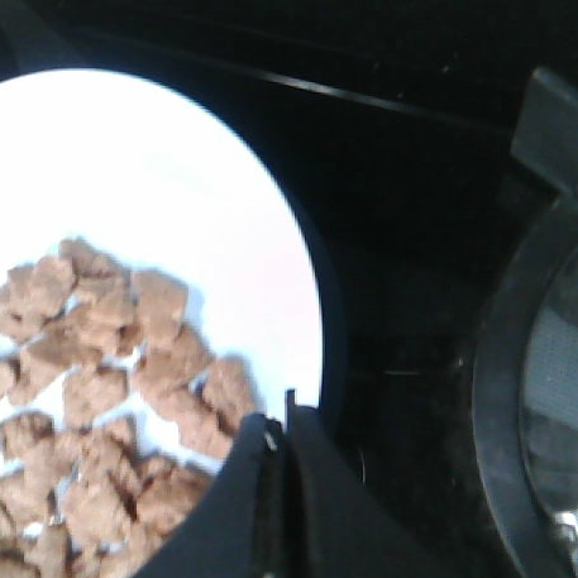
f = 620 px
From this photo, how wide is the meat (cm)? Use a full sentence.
Width-wise, the meat comes in at 1.6 centimetres.
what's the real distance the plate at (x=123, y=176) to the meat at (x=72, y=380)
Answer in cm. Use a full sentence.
The distance separating the plate and the meat is roughly 7.1 centimetres.
